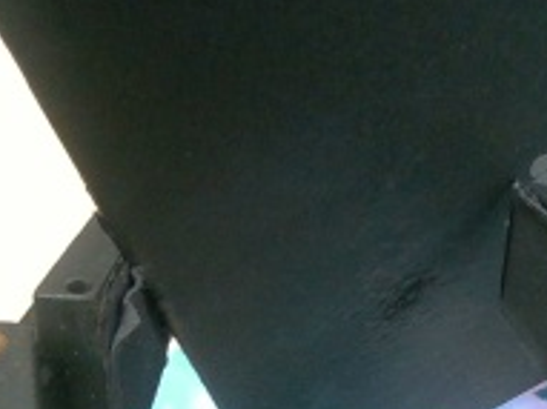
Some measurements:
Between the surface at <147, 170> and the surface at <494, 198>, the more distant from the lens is the surface at <494, 198>.
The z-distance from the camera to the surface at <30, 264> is 10.6 inches.
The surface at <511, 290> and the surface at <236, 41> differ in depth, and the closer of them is the surface at <236, 41>.
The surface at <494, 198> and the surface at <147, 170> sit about 2.1 inches from each other.
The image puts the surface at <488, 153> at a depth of 3.4 inches.
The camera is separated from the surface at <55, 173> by 11.9 inches.
